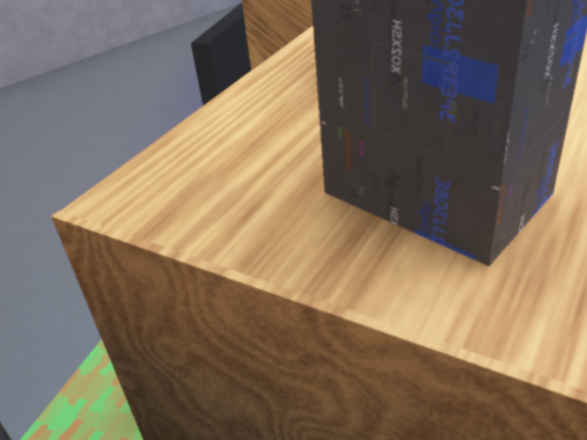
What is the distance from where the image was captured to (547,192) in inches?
11.82

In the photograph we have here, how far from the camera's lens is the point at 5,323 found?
1.992 metres

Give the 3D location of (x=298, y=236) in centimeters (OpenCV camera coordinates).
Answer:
(0.2, 0.8, 30.2)

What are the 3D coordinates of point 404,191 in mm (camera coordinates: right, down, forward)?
(51, -13, 285)

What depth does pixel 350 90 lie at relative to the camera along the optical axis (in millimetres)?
276

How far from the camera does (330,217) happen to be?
312 mm

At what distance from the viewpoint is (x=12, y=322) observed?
1993 mm

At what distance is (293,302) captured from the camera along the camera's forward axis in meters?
0.270

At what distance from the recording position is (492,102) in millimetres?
229

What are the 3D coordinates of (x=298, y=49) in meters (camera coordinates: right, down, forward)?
(0.004, -0.127, 0.472)

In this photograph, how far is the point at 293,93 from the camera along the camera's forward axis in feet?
1.371

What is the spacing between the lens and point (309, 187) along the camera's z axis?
1.093 ft
